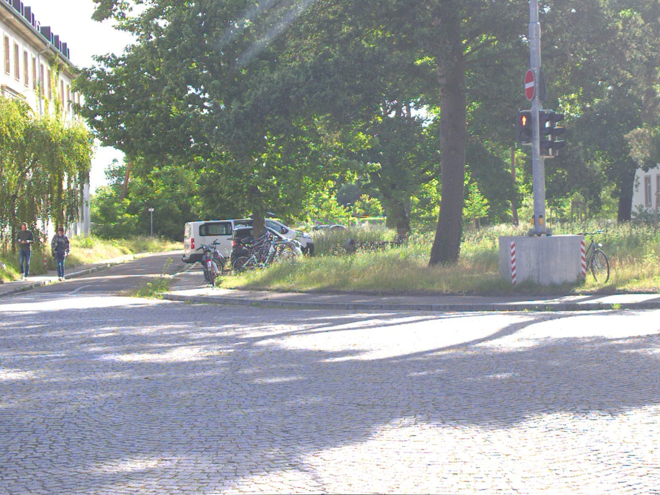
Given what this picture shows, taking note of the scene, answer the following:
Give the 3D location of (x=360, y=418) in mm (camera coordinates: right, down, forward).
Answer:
(237, 1306, 10909)

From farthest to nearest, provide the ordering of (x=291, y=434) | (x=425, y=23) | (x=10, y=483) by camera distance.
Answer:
(x=425, y=23) → (x=291, y=434) → (x=10, y=483)

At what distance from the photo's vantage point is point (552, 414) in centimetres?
1083

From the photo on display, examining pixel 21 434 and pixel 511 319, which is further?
pixel 511 319

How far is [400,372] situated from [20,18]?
57.6 m

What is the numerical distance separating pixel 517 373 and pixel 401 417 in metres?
3.34

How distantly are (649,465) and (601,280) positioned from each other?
18537mm

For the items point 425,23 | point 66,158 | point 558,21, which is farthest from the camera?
point 66,158

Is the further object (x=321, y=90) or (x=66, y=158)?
(x=66, y=158)

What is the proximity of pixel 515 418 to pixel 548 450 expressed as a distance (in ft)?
4.74

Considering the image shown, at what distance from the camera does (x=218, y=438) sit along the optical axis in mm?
9992

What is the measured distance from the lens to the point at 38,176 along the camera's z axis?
56.6 metres

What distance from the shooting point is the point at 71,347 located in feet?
58.9

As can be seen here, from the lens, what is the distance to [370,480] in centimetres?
821

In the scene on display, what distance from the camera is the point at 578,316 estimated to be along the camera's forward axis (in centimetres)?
2104

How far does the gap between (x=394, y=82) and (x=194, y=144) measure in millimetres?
17572

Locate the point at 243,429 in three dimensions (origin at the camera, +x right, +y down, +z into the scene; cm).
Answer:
(-63, 133, 1038)

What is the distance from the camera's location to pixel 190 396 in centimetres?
1233

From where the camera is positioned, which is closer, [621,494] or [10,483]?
[621,494]

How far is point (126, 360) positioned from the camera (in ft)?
52.2

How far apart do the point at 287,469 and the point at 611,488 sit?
1984mm

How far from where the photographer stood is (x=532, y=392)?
12419 millimetres

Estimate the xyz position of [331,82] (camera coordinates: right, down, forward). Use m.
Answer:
(0.03, -3.57, 30.79)
